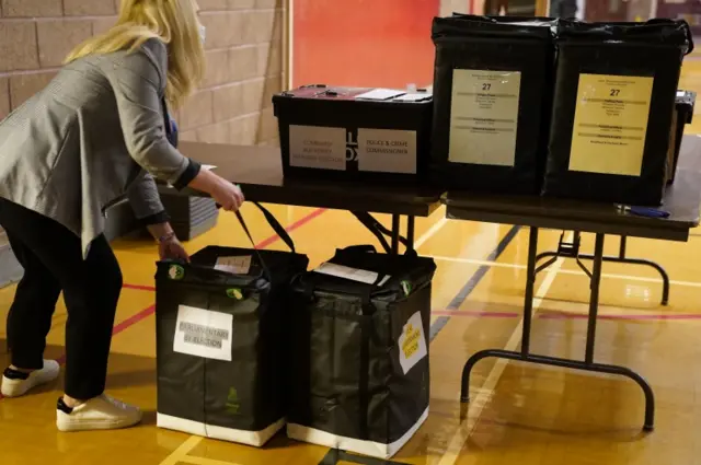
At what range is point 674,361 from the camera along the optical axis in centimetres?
314

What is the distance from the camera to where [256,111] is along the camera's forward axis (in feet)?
19.1

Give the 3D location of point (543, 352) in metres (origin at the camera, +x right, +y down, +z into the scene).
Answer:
(0.70, 0.44, 3.22)

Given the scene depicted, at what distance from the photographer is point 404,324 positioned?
7.79ft

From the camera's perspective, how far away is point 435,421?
8.62ft

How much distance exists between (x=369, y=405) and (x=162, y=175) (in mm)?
805

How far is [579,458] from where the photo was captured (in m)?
2.44

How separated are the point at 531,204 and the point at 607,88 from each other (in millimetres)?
357

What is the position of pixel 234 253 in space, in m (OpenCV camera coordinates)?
(-0.34, 0.06, 2.58)

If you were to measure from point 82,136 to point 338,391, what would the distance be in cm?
94

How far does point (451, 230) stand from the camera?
4.88m

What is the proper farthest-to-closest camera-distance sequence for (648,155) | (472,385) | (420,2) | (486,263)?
(420,2), (486,263), (472,385), (648,155)

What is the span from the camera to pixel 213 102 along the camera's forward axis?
525cm

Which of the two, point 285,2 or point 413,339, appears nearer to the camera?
point 413,339

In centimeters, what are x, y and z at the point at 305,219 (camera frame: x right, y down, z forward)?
(-26, -7, 500)

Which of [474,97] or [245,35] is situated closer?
[474,97]

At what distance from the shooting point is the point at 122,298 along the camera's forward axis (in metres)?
3.63

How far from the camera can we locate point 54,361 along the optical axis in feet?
9.58

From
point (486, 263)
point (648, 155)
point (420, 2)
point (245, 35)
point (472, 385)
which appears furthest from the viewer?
point (420, 2)

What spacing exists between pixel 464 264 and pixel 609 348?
1.12m

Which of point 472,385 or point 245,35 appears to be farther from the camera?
point 245,35

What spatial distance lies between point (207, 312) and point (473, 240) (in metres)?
2.52

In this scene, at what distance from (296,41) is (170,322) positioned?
13.0ft
